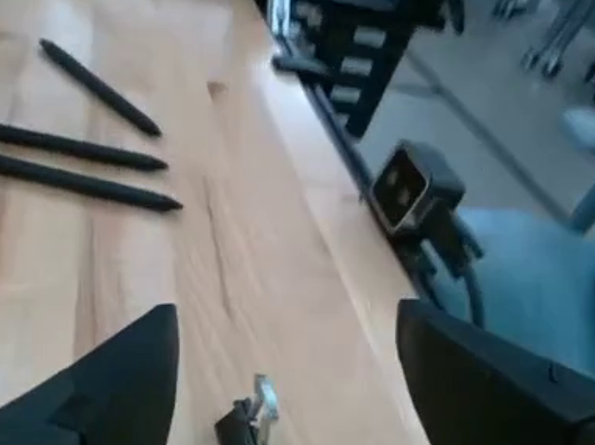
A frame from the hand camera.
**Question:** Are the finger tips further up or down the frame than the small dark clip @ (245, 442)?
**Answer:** up

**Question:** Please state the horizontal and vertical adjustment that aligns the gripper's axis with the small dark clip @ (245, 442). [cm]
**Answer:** left: 0.7 cm, then down: 7.6 cm

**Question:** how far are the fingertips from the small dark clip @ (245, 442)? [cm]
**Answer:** 8.9 cm

